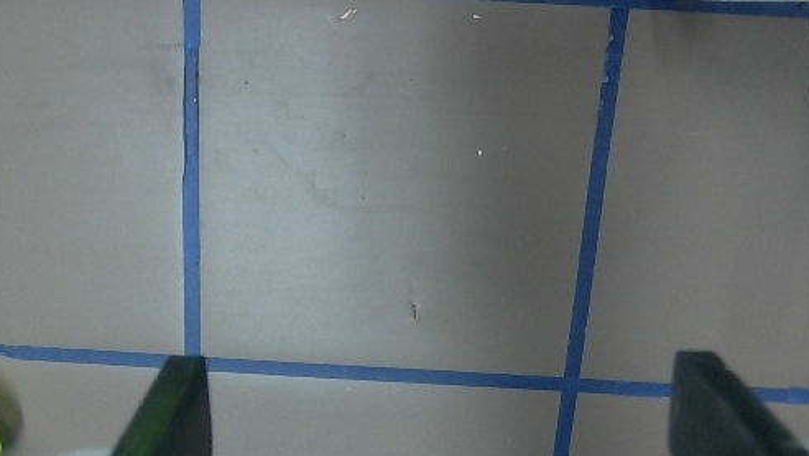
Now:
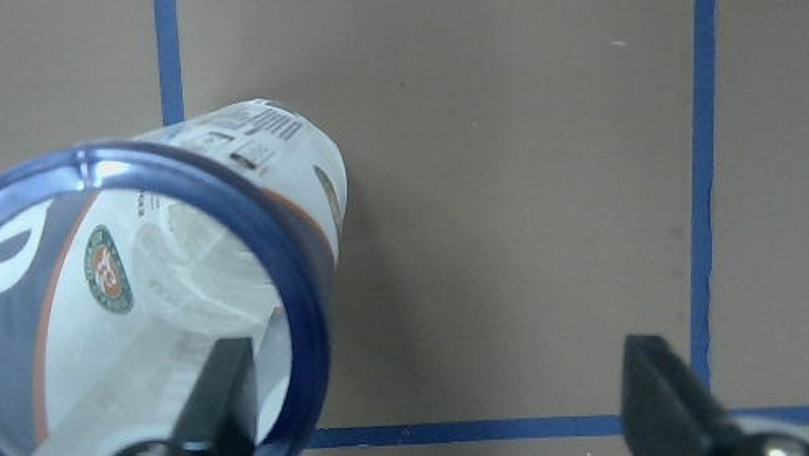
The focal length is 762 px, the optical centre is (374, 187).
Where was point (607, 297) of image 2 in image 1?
out of view
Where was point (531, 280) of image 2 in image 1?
out of view
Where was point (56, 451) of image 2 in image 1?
out of view
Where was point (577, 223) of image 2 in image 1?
out of view
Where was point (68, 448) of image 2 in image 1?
out of view
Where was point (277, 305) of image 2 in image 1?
out of view
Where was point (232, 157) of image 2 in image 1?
out of view
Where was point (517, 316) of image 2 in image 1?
out of view
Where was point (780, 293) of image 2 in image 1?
out of view
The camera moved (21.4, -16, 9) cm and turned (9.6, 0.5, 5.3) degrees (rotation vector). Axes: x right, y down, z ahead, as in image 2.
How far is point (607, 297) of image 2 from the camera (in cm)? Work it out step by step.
In image 1: out of view, so can't triangulate
Depth by eye ≈ 35.3 cm
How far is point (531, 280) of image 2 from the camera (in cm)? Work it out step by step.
In image 1: out of view, so can't triangulate
Depth by eye ≈ 35.3 cm
